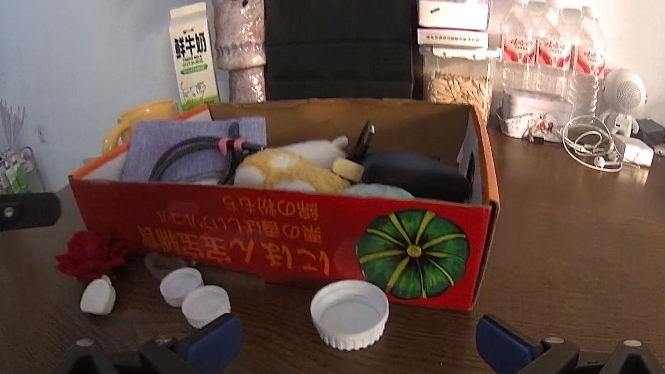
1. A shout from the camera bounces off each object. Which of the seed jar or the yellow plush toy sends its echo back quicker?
the yellow plush toy
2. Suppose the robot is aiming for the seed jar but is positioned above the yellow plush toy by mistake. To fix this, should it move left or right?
right
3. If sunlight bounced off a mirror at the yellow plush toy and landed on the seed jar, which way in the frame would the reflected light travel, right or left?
right
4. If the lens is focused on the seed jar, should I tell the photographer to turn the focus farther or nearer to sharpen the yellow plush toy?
nearer
